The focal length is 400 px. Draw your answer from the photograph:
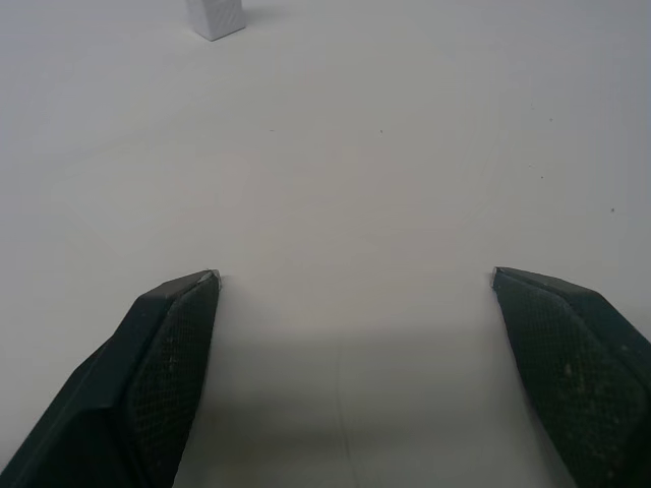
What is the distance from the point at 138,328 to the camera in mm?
67

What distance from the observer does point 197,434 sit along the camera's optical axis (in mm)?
84

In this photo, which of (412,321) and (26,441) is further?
(412,321)

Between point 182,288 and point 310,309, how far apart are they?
32mm

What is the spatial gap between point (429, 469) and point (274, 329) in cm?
4.5

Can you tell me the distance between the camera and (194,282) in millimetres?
84

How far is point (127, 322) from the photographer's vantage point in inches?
2.68

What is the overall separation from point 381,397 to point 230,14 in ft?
0.567

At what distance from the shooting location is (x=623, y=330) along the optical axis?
64 mm

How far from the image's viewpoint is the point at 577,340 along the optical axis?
0.219ft

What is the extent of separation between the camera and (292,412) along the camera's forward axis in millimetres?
86

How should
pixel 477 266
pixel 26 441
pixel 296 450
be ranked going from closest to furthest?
pixel 26 441 → pixel 296 450 → pixel 477 266

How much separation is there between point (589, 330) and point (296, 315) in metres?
0.060

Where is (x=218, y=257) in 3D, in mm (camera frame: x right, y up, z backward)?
(-29, -3, -107)

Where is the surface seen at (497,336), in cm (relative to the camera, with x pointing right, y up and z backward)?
(4.1, -2.2, -9.5)

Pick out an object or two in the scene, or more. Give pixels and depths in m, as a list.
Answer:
- small white block [216, 16]: 0.174 m

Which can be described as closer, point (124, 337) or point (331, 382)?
point (124, 337)

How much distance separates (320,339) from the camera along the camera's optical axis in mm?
94
